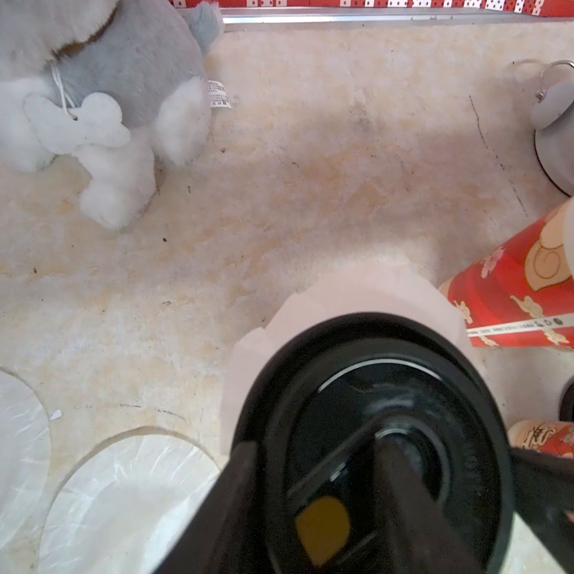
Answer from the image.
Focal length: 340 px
**Packing a shelf left to right in the order shown in the photo, does the black lid go in before or after the red cup?**
Before

**If some code reports x(the black lid) < x(the red cup) for this photo, which way across the image, right or left, does its x-axis run?**
Right

**Of the statements the red cup is nearer or the black lid is nearer, regarding closeness to the lens, which one holds?**
The black lid is nearer

**If you moved straight from the lens to each object at the same pace, which trip, to the black lid or the red cup, would be slower?**
The red cup

